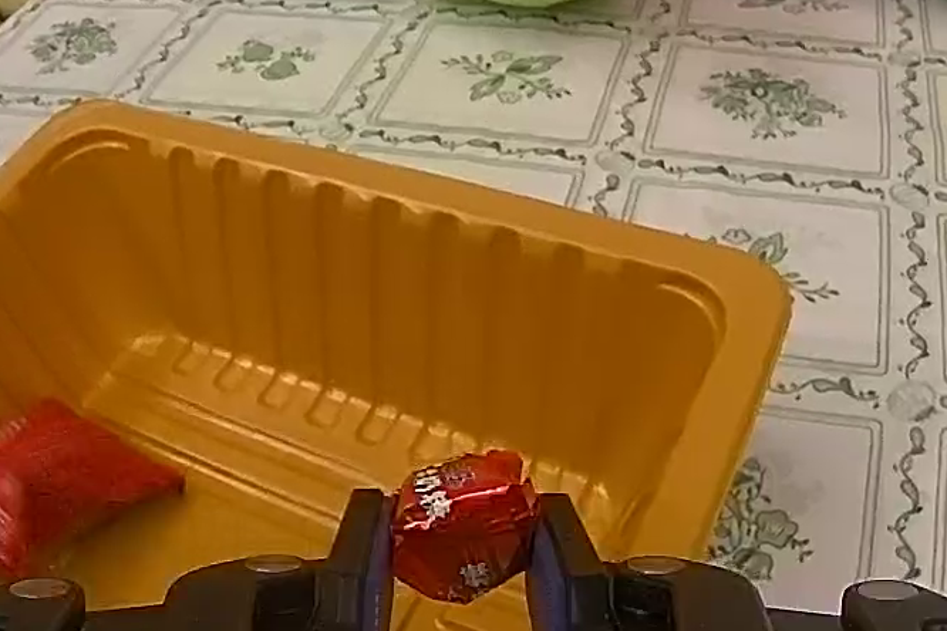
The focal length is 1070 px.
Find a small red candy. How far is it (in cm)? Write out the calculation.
Pixel: (462, 533)
Endpoints: (464, 454), (464, 604)
Span in the image = 604 − 454 = 150 px
True span ≈ 2.0 cm
Distance from the camera = focal length × true span ÷ span in the image = 1070 × 2.0 ÷ 150 = 14.3 cm
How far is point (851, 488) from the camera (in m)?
0.256
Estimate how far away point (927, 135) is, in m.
0.347
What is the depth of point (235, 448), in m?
0.289
